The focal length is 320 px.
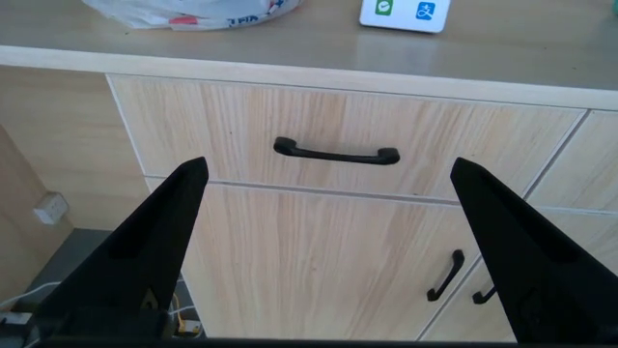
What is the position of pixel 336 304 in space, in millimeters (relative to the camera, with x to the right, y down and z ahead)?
(49, 219, 562)

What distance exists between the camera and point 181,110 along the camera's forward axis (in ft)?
1.05

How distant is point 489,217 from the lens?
4.18 inches

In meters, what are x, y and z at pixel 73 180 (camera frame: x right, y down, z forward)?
(-0.812, 0.004, 1.106)

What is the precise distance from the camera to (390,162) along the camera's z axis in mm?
327

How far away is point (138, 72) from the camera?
11.47 inches

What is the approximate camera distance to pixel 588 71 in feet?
1.00

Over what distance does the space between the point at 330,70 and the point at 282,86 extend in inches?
1.83

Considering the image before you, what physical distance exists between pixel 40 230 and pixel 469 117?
4.555 feet

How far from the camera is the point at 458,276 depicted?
0.48 m

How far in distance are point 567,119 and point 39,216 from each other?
1.44m

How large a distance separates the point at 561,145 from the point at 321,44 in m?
0.26

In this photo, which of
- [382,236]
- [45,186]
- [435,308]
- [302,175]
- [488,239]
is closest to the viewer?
[488,239]

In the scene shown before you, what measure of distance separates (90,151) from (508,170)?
3.702 feet

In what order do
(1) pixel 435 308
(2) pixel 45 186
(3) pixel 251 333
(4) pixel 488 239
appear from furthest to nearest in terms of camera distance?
(2) pixel 45 186
(3) pixel 251 333
(1) pixel 435 308
(4) pixel 488 239

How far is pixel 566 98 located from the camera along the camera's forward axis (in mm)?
283

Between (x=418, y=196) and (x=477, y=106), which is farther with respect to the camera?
(x=418, y=196)

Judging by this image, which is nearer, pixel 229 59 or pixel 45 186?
pixel 229 59

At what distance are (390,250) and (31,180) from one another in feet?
3.99

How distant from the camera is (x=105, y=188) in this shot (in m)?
1.12

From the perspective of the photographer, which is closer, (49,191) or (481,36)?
(481,36)

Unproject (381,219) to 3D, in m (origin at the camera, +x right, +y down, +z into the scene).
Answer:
(0.093, 0.052, 0.406)

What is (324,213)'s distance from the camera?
405 mm
